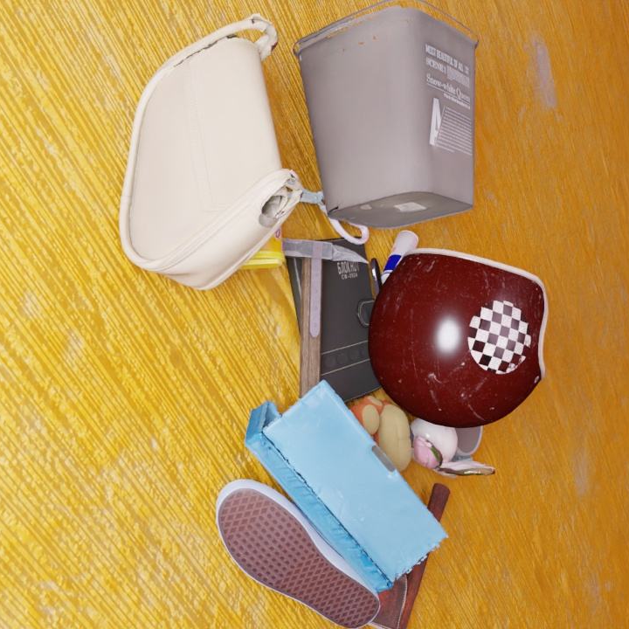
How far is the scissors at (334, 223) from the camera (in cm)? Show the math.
Opposite edges: (301, 191), (366, 241)
Physical span parallel to the image plane ≈ 10.4 cm
Span in the image = sqrt((366 - 301)^2 + (241 - 191)^2) = 82 px
Focal length ≈ 800 px
Depth = focal length * physical span / span in the image = 800 * 10.4 / 82 = 101.5 cm
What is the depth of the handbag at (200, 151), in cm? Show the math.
Opposite edges: (211, 33), (211, 288)
Physical span parallel to the image plane ≈ 24.7 cm
Span in the image = 288 - 33 = 255 px
Depth = focal length * physical span / span in the image = 800 * 24.7 / 255 = 77.5 cm
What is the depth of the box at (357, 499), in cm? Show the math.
Opposite edges: (266, 401), (409, 572)
Physical span parallel to the image plane ≈ 24.1 cm
Span in the image = sqrt((409 - 266)^2 + (572 - 401)^2) = 223 px
Depth = focal length * physical span / span in the image = 800 * 24.1 / 223 = 86.5 cm
